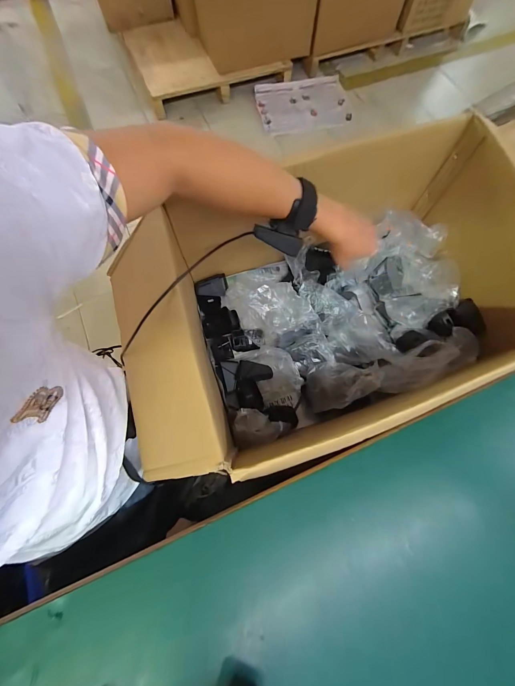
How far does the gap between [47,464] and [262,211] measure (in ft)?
1.214

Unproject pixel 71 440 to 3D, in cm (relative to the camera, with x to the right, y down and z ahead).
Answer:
(-21.8, 11.4, 32.5)

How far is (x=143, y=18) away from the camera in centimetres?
175.3

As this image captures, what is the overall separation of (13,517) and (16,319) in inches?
9.76

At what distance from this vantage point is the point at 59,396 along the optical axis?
0.258m

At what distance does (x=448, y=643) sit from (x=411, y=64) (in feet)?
9.569

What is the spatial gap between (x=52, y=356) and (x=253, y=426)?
0.279 m

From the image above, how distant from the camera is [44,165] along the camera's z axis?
18.4cm

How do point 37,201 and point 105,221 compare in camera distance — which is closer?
point 37,201

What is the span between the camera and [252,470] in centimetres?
27.2

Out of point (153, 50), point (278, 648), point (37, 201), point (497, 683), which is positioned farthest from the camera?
point (153, 50)

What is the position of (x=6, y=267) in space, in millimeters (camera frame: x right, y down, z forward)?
(-154, -47, 171)

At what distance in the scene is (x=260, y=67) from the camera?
1650 millimetres

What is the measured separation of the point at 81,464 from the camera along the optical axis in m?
0.339

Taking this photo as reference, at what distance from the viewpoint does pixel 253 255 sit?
0.579 metres

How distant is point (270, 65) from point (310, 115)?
1.204 feet

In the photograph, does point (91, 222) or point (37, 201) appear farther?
point (91, 222)

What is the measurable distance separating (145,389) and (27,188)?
0.284m

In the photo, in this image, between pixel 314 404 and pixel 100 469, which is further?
pixel 314 404

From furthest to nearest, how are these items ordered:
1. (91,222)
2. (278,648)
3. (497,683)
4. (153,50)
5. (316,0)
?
(153,50) > (316,0) > (278,648) > (497,683) > (91,222)

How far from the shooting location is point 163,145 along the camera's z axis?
259 mm

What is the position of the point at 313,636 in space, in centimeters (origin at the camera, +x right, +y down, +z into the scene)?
(9.4, 49.2, 46.6)

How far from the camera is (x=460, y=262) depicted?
55.2 centimetres
